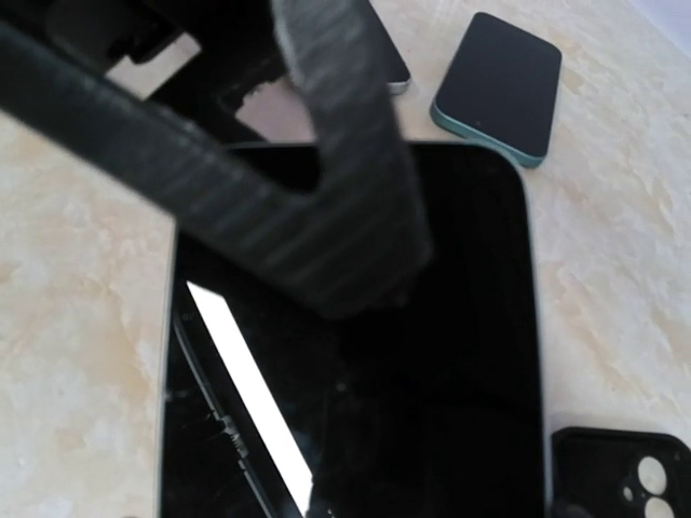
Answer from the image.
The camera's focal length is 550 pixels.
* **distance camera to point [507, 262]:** 10.2 cm
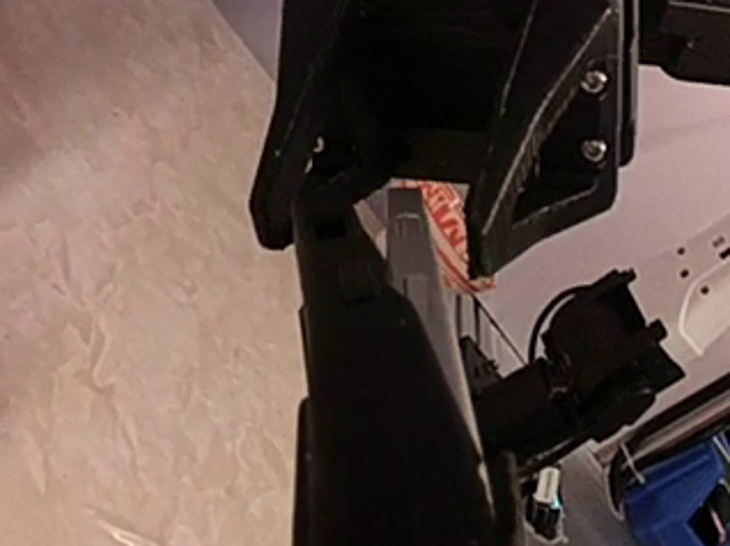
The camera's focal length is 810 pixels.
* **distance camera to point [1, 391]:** 23.6 cm
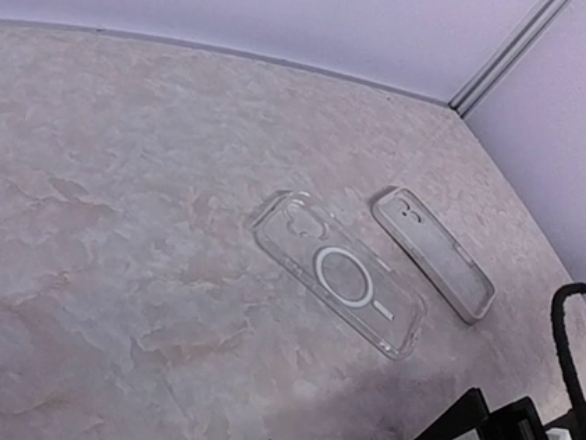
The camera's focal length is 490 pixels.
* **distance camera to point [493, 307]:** 48.2 cm
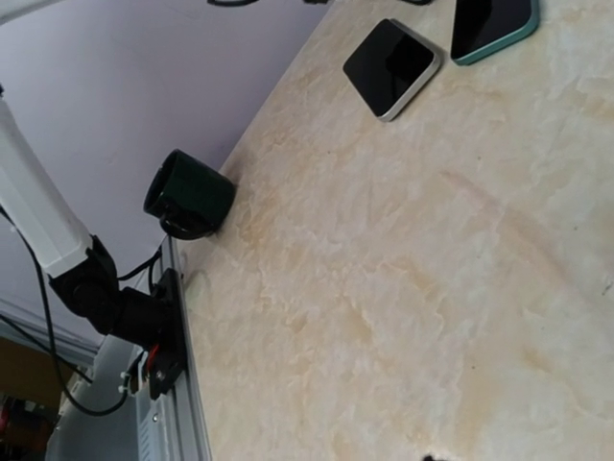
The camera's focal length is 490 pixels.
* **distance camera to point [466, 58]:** 33.3 cm
